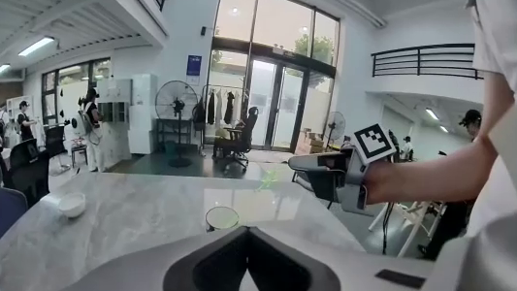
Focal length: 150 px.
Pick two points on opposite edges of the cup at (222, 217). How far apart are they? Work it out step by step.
Real size ≈ 8.0 cm
Opposite edges: (205, 220), (238, 215)
Apparent size = √((238 - 205)² + (220 - 215)²) = 33 px
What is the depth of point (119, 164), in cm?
239.3
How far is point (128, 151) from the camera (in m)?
2.673
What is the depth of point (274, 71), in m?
3.422
